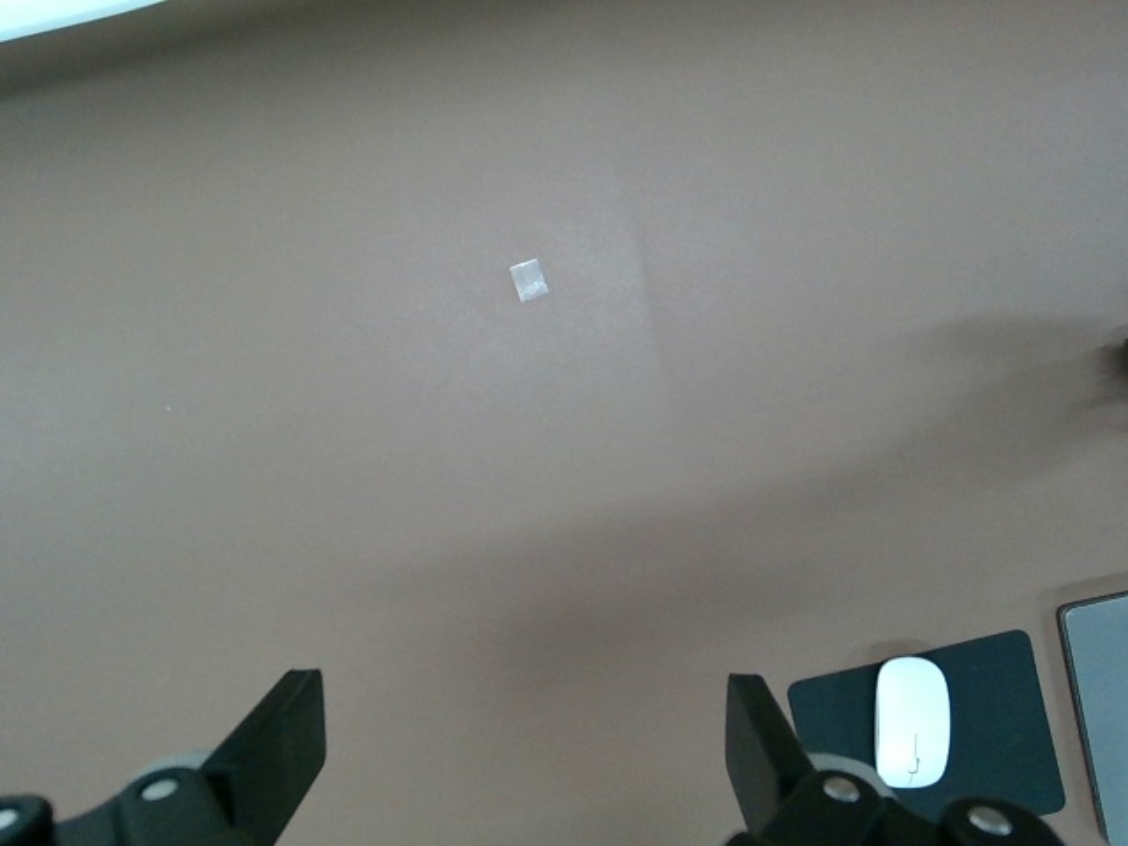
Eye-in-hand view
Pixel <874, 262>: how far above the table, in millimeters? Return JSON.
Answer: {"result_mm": 0}
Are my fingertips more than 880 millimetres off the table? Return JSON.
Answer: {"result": false}
